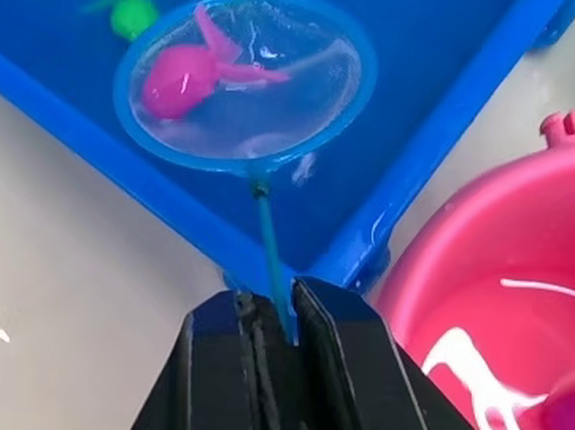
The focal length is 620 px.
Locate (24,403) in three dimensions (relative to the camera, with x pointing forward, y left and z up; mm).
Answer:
(240, 107, -77)

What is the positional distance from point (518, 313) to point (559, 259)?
0.084ft

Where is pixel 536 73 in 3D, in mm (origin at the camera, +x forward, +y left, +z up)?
(264, -99, 56)

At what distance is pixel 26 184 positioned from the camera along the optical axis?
0.274m

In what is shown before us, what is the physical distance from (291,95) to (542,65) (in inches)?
5.22

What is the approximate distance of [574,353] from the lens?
0.207m

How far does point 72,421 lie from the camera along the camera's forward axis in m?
0.235

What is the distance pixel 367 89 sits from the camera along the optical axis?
0.563 ft

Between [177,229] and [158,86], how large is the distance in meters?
0.043

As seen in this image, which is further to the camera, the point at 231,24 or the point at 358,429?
the point at 231,24

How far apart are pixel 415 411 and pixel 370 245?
0.332 ft

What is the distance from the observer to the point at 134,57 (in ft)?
0.624

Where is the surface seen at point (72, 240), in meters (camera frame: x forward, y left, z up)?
(0.262, 0.093, -0.011)

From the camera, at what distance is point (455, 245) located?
0.151m

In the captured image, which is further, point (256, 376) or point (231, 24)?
point (231, 24)

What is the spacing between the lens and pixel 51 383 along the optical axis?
241mm

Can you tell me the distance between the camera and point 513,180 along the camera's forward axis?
0.149m

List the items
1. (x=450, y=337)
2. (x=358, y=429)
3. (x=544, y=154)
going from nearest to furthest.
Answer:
(x=358, y=429) < (x=544, y=154) < (x=450, y=337)

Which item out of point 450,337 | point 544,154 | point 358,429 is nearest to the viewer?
point 358,429

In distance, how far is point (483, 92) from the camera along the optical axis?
0.177 metres

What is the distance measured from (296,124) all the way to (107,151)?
0.062 meters
